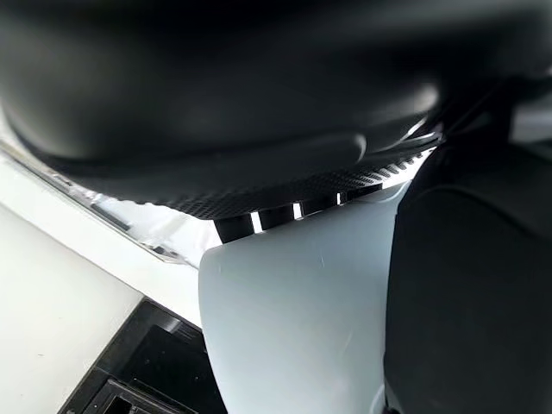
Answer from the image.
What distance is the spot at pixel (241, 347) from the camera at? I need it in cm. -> 8.1 cm
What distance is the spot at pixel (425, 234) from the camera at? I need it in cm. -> 6.9 cm
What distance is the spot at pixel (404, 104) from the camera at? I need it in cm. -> 6.0 cm
